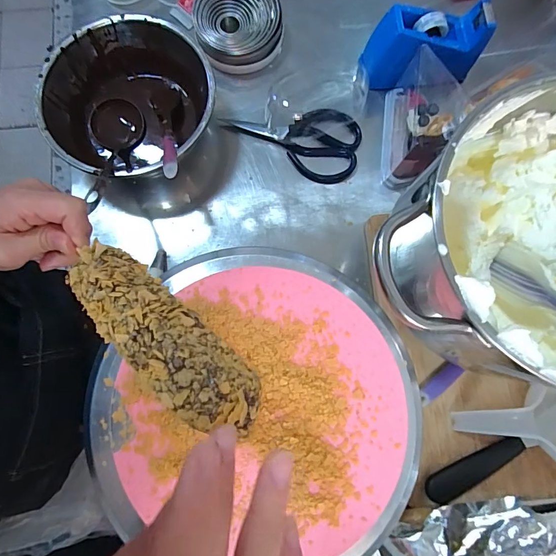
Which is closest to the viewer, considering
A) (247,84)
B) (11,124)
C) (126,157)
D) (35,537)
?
(35,537)

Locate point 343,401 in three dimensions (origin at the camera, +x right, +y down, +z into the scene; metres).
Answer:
(0.056, 0.107, 0.338)

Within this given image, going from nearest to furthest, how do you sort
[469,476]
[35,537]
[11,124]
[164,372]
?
[164,372], [35,537], [469,476], [11,124]

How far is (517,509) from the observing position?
358 mm

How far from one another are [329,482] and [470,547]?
0.527 ft

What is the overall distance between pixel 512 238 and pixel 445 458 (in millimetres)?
254

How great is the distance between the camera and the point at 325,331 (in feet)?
1.141

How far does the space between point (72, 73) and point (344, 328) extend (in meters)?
0.455

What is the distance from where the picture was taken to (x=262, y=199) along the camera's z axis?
1.644 feet

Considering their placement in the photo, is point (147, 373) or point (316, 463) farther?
point (316, 463)

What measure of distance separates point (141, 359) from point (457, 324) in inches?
8.07

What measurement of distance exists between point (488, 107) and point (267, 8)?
373 millimetres

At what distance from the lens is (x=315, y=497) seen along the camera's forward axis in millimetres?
324

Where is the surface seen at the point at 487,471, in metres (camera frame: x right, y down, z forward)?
(0.228, 0.212, 0.433)

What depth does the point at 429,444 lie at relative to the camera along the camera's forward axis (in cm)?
44.4

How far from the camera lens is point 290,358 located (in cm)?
34.1

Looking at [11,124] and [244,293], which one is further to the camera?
[11,124]

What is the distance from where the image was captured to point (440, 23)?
0.455m

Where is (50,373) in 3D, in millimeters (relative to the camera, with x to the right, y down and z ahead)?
(-227, 94, 367)

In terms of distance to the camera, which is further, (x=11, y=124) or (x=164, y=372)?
(x=11, y=124)

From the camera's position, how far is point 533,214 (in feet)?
1.157

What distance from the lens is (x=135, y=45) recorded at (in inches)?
18.50

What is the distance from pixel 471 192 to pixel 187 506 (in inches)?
13.81
